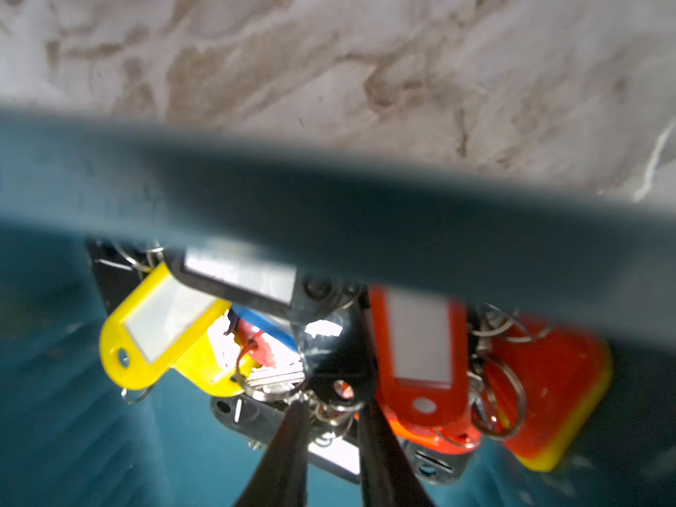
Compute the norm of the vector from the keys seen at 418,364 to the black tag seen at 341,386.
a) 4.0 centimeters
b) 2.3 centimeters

b

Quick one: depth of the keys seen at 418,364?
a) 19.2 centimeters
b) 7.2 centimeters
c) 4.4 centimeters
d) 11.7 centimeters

b

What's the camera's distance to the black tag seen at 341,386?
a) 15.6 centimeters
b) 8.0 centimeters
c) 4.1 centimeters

b

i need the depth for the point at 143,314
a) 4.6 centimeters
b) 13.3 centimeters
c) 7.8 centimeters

c

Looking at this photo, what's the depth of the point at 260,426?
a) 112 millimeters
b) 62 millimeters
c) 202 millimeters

a

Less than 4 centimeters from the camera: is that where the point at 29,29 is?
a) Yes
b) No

b

